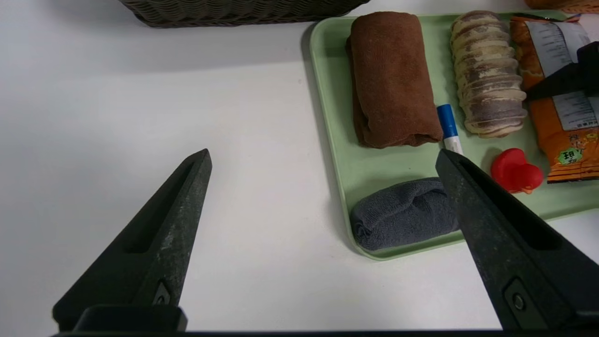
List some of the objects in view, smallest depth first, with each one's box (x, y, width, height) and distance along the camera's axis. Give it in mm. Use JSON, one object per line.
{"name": "dark gray towel", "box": [350, 178, 109, 73], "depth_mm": 272}
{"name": "brown towel", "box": [346, 12, 97, 136], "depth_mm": 282}
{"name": "green tray", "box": [310, 15, 289, 245], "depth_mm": 321}
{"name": "brown striped bread", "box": [450, 11, 77, 127], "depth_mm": 326}
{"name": "red rubber duck", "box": [491, 148, 53, 46], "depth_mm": 334}
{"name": "blue and white marker", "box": [437, 104, 26, 51], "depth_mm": 334}
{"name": "orange snack bag", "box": [511, 15, 88, 168], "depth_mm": 335}

